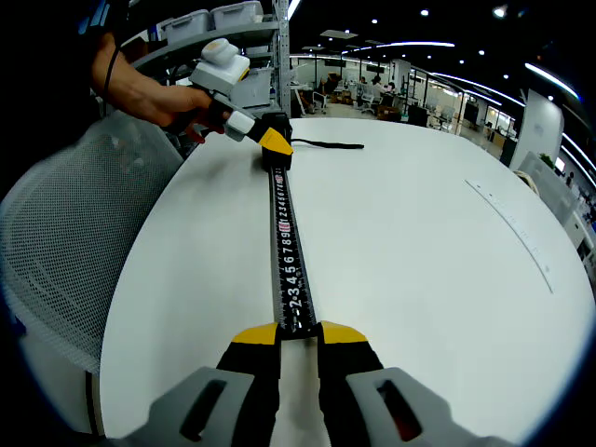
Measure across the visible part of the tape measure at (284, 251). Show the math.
Actual size ≈ 2.5 cm
Edge pixels: (272, 254), (301, 249)
Size in the image = sqrt((301 - 272)^2 + (254 - 249)^2) = 29 px
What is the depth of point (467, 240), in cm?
17.4
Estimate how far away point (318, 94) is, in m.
3.706
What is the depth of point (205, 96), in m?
0.188
